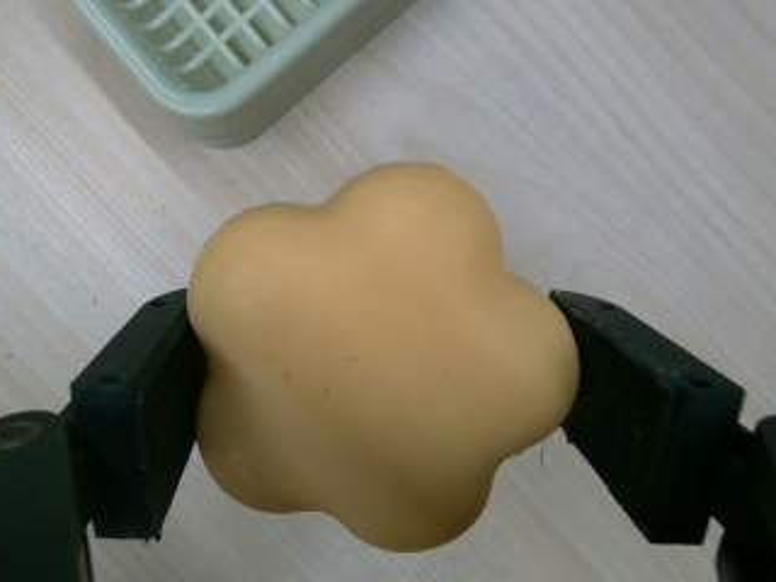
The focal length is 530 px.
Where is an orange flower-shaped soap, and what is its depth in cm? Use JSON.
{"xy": [391, 352], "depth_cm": 6.8}
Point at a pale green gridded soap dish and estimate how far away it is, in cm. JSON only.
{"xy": [229, 59], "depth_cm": 16.6}
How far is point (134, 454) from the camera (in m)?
0.066
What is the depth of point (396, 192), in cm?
7.0
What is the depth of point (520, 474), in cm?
19.1
